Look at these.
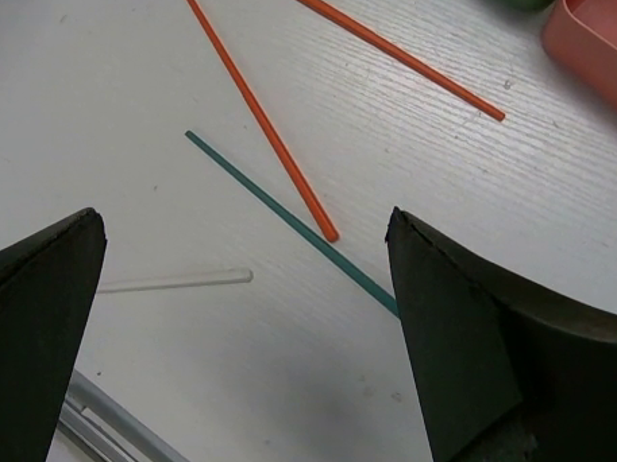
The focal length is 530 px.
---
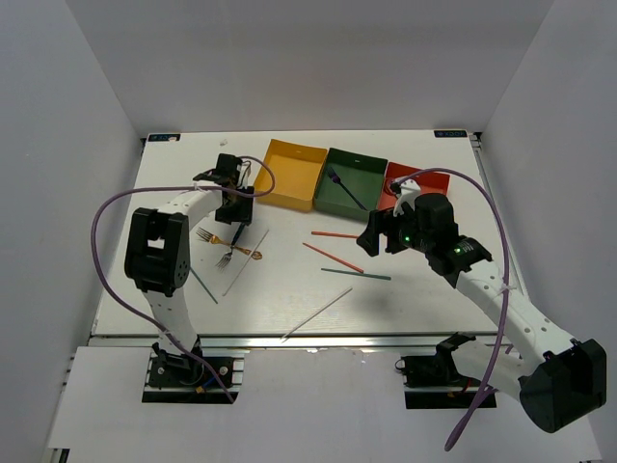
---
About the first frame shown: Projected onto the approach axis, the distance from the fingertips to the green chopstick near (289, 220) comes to 3.5 in.
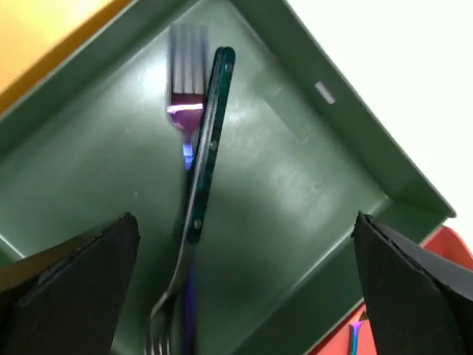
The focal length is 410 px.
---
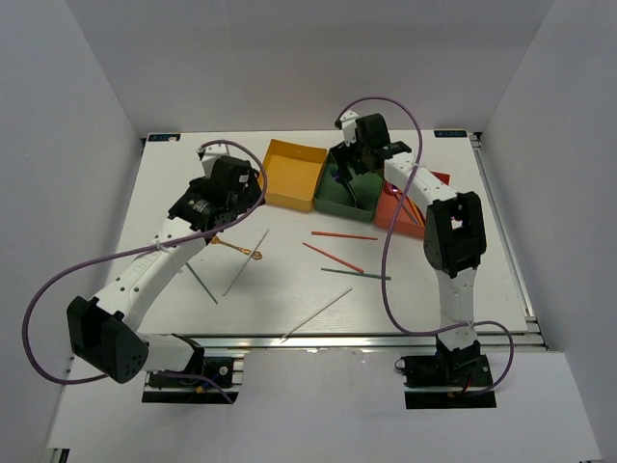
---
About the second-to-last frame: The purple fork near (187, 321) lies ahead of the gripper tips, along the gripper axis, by 0.2 in.
